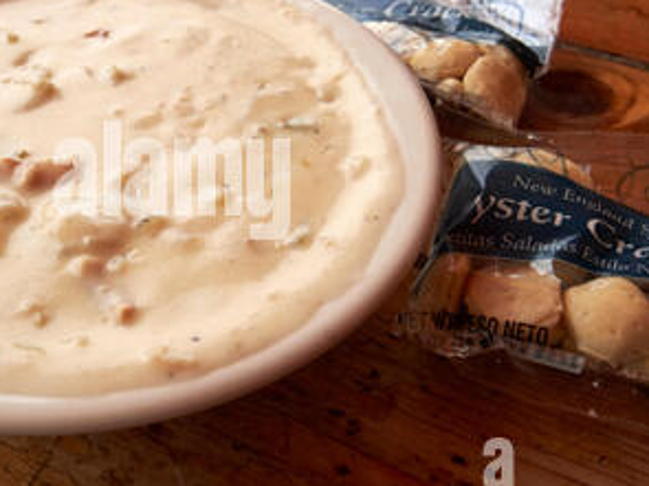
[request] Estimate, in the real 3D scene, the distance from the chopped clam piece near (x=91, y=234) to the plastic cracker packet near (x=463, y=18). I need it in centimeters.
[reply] about 14.2 cm
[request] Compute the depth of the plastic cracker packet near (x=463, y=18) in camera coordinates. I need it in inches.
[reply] about 14.3 in
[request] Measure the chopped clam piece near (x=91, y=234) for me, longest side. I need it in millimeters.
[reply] about 16 mm
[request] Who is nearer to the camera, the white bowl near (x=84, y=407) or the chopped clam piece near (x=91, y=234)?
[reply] the white bowl
